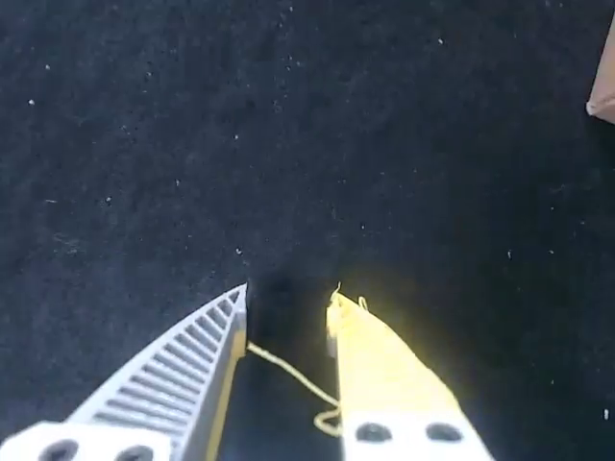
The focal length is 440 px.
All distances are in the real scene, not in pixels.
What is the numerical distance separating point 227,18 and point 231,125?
0.132ft

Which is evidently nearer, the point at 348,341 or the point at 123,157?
the point at 348,341

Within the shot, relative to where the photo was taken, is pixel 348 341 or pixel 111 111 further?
pixel 111 111

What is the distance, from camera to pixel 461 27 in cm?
16.3

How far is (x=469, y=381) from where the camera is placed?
5.87 inches

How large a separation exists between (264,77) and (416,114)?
5.7 cm

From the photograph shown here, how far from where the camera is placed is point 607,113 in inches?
6.08

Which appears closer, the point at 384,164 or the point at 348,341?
the point at 348,341

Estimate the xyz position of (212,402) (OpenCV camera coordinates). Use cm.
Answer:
(-1.8, 3.8, 9.3)

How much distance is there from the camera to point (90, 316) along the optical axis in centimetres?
14.9

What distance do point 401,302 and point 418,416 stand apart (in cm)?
7.4

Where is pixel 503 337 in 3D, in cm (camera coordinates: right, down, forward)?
(7.1, 3.9, 15.1)

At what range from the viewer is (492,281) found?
153 mm

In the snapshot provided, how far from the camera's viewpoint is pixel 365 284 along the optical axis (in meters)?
0.152

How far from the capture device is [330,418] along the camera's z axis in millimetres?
148

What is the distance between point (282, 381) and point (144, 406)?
7.2 cm

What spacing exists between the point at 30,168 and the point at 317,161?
10.0 centimetres

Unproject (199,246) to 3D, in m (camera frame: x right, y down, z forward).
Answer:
(-0.034, 0.007, 0.152)

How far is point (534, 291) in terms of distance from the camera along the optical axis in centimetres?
15.3

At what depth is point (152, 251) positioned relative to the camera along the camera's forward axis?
151 millimetres

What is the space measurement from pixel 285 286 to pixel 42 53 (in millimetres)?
121
